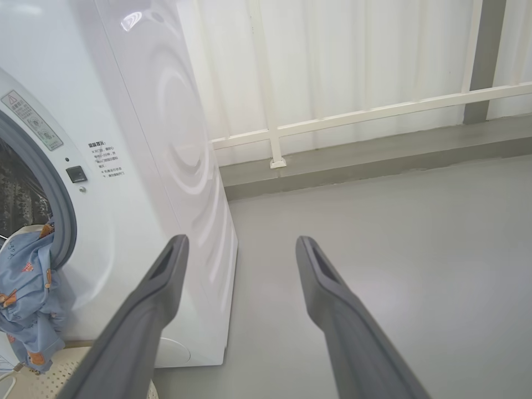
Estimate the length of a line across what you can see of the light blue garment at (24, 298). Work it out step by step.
Actual size ≈ 24.5 cm
Edges: (16, 233), (33, 368)
Apparent size = sqrt((33 - 16)^2 + (368 - 233)^2) = 136 px
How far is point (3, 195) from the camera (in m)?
0.644
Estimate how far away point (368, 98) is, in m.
1.107
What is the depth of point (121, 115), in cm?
31.6
